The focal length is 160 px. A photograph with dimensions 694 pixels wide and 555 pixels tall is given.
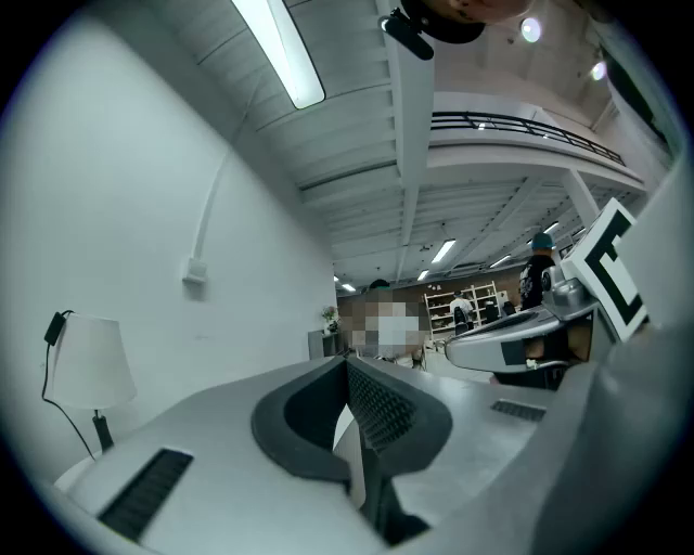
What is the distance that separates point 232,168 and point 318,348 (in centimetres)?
150.1

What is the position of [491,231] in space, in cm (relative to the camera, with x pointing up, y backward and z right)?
(99.8, -278.4, 322.1)

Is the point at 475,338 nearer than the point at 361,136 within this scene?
Yes

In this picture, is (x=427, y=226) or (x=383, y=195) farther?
(x=427, y=226)

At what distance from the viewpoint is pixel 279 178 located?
133.0cm

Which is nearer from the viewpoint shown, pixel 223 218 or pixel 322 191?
pixel 223 218

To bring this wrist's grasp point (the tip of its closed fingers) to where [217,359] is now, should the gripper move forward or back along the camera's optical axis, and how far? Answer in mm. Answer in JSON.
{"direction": "forward", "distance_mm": 462}

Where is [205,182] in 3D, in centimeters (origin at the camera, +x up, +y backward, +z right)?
(47.9, -61.1, -69.9)

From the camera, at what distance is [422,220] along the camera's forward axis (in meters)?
2.626

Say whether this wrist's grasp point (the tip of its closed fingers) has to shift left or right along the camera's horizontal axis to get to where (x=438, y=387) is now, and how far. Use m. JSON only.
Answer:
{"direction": "right", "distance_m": 0.031}

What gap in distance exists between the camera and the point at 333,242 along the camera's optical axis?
3.095 m

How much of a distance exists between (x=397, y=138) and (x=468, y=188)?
1477 millimetres

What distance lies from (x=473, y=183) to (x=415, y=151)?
1.345 metres

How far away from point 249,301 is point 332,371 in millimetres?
929

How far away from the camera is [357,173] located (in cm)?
165.1

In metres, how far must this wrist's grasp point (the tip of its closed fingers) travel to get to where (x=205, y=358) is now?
0.768

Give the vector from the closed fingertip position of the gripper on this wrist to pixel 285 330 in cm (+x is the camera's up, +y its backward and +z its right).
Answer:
(-33.3, -101.3, -43.0)

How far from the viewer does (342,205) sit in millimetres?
2148

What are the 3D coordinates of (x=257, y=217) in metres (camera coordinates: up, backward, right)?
(0.410, -1.009, -0.590)

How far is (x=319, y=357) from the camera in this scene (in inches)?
52.78

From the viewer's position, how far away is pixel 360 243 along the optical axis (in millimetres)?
3223

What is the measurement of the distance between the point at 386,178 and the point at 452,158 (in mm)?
733

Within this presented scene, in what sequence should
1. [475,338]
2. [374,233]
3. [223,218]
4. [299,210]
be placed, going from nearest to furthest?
1. [475,338]
2. [223,218]
3. [299,210]
4. [374,233]

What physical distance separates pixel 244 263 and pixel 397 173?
1680 mm

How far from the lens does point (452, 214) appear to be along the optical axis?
8.031 feet

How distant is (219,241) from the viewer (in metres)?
0.700

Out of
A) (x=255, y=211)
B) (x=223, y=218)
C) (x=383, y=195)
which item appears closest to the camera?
(x=223, y=218)
